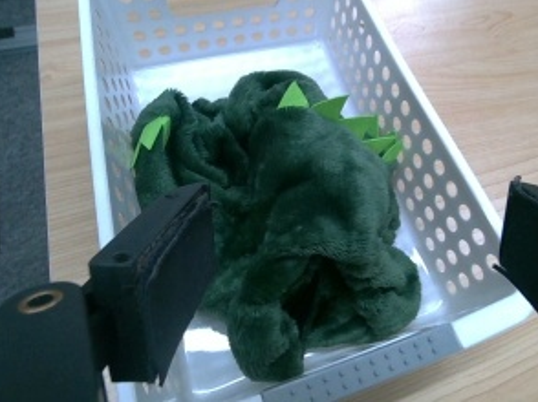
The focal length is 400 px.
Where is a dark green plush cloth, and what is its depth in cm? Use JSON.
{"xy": [315, 287], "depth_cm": 20.5}
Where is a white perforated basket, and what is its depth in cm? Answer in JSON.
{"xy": [317, 35], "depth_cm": 32.1}
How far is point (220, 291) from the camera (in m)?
0.185
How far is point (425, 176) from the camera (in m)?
0.228
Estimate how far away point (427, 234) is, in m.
0.240
